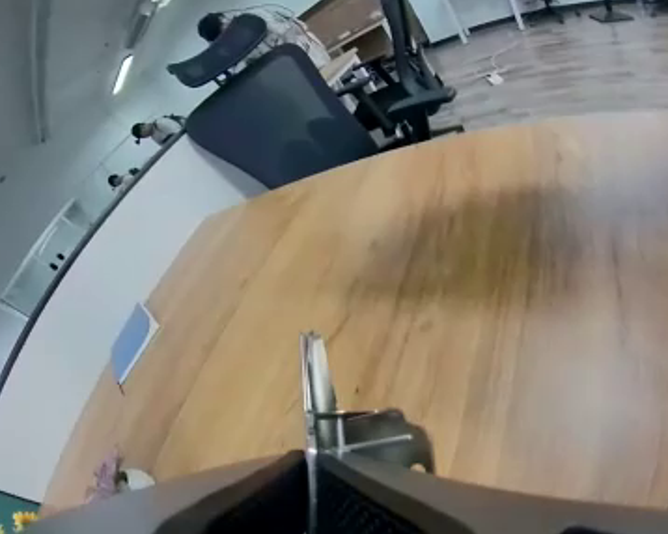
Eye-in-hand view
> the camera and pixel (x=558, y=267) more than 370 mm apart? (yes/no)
no
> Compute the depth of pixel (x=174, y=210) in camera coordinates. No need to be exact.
725 mm
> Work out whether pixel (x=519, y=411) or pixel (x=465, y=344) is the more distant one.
pixel (x=465, y=344)
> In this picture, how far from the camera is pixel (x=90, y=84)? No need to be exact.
3202 mm
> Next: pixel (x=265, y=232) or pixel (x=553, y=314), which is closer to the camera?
pixel (x=553, y=314)
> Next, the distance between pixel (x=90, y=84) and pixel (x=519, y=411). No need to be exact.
5843 mm
